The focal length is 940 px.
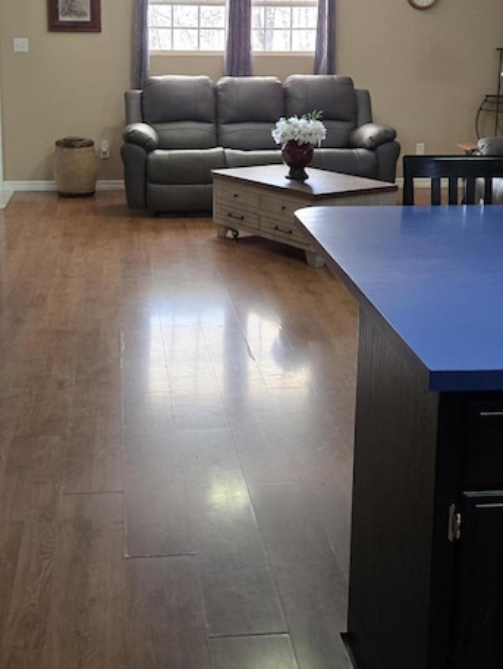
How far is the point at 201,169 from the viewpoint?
23.3 feet

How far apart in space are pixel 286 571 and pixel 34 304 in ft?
9.01

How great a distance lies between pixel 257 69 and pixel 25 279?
377 centimetres

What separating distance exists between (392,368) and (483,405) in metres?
0.36

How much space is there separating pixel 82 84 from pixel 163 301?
12.2ft

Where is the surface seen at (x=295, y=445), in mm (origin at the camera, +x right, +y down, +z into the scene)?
(151, 376, 3318)

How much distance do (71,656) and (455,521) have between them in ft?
3.50

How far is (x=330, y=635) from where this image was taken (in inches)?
91.5

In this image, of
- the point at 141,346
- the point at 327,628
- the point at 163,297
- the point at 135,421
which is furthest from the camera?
the point at 163,297

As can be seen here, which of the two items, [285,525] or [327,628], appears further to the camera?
[285,525]

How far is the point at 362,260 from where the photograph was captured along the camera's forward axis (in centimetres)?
209

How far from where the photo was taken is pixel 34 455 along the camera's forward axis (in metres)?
3.22

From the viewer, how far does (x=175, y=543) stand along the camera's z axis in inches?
107

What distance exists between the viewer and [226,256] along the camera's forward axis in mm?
5996

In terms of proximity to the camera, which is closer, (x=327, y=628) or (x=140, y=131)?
(x=327, y=628)

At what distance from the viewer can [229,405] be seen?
143 inches

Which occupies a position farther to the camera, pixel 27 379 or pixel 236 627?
pixel 27 379

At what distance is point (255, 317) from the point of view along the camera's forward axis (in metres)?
4.73

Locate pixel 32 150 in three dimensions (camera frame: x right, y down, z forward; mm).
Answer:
(-1919, -1611, 8095)

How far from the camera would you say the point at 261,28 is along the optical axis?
817 cm

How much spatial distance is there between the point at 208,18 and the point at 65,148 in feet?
5.78

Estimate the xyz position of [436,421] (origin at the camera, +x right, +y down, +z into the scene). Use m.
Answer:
(0.30, 0.14, 1.57)

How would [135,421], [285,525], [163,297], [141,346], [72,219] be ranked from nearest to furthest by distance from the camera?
[285,525], [135,421], [141,346], [163,297], [72,219]
